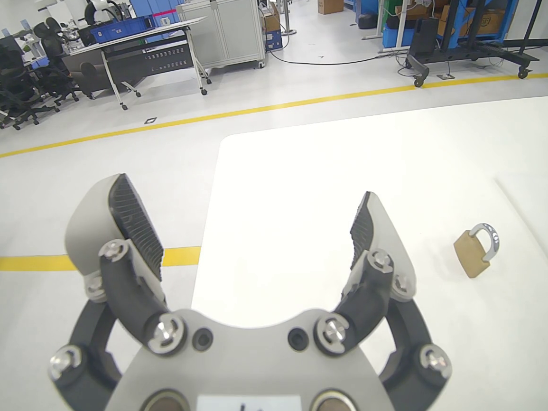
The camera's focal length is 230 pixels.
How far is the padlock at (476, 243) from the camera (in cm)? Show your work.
Actual span ≈ 4.1 cm
Edges: (470, 230), (488, 266)
Span in pixels = √((488 − 470)² + (266 − 230)²) = 40 px
Depth = focal length × actual span / span in pixels = 230 × 4.1 / 40 = 23.6 cm
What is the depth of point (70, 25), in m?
2.794
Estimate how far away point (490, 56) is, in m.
1.867
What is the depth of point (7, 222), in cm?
156.2
